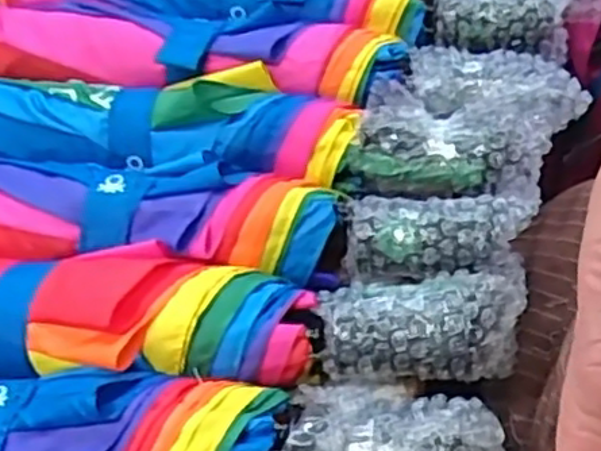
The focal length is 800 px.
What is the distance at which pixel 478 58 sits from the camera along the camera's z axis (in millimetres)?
422

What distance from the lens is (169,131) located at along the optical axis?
414 millimetres

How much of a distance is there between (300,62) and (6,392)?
0.20m

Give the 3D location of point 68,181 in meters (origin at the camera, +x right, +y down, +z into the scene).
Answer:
(-0.098, -0.020, 0.409)

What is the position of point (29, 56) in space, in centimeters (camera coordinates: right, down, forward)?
(-12.9, -8.6, 46.3)

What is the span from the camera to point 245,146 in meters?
0.40

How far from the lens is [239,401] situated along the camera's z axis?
1.090ft

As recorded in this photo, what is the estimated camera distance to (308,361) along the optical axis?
1.135 ft

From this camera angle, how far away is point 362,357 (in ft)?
1.13

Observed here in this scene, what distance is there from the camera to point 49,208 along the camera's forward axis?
0.40 meters

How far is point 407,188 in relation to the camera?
40.2 centimetres

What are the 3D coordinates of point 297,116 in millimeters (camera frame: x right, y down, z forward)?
(2, -53, 408)

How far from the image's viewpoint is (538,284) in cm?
43.2
